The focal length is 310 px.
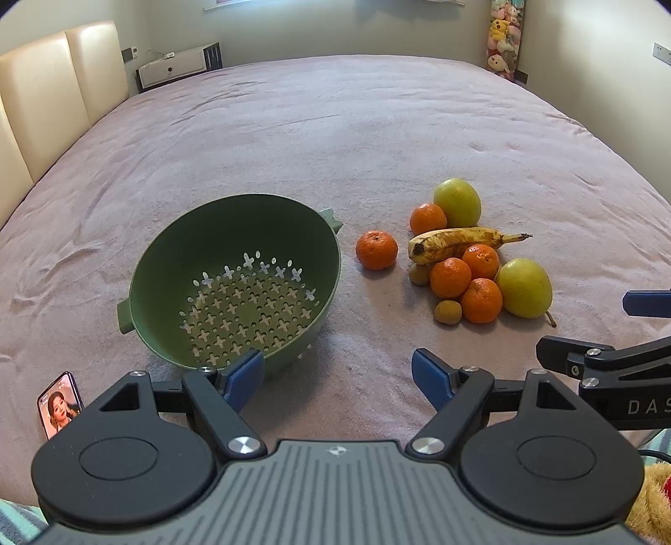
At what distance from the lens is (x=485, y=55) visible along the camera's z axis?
1.855 m

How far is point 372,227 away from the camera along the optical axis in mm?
401

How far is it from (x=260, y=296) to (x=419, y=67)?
1.249 m

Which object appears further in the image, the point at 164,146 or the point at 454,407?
the point at 164,146

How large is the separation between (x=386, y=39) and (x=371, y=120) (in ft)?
6.004

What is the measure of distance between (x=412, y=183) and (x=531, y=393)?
1.435 feet

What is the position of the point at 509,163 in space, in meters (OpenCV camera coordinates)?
(0.338, -0.229, 0.517)

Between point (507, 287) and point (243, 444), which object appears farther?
point (507, 287)

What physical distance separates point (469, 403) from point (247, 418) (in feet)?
0.731

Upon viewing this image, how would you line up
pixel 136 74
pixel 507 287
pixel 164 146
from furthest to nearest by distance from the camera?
1. pixel 136 74
2. pixel 164 146
3. pixel 507 287

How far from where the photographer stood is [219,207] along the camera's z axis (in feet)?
1.031

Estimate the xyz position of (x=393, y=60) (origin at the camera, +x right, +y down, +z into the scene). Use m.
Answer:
(0.260, -1.020, 1.172)

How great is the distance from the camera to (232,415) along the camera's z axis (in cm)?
7.3

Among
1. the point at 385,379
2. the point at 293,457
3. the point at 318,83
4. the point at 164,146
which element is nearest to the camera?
the point at 293,457

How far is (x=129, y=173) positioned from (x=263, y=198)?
0.490m

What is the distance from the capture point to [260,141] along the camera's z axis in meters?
0.595

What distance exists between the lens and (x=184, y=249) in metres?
0.310

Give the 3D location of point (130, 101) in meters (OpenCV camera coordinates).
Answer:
(-1.044, -0.905, 1.128)

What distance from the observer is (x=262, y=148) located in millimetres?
574

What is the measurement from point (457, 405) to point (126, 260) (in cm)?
45.6

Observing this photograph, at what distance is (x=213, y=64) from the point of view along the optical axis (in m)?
1.578

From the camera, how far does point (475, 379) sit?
9.3 cm

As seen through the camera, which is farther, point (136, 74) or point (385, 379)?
point (136, 74)
